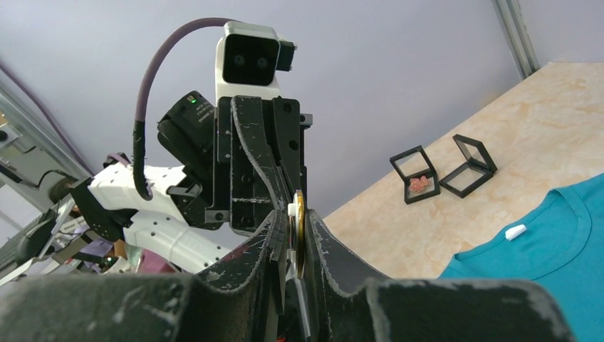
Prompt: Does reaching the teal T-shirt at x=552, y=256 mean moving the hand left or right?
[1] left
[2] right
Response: [2] right

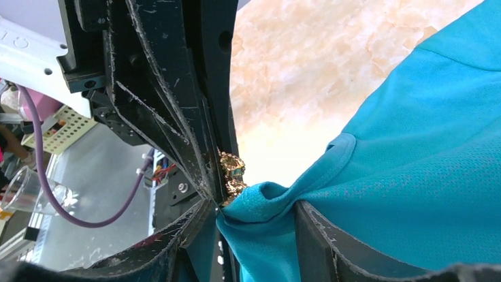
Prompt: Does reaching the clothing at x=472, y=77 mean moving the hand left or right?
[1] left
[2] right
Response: [2] right

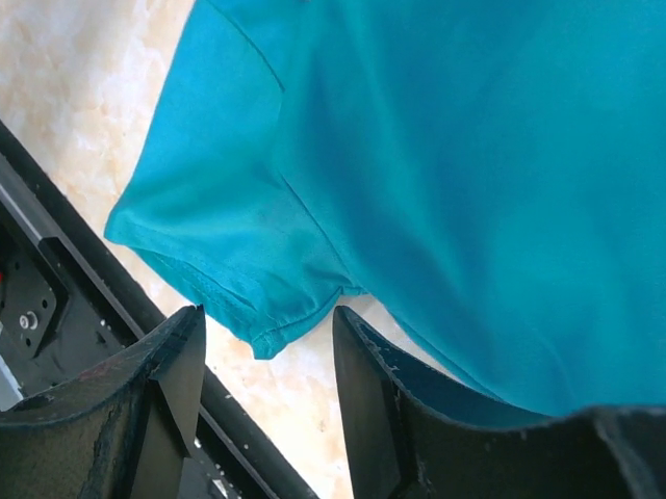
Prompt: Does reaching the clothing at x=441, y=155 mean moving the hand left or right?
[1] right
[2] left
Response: [1] right

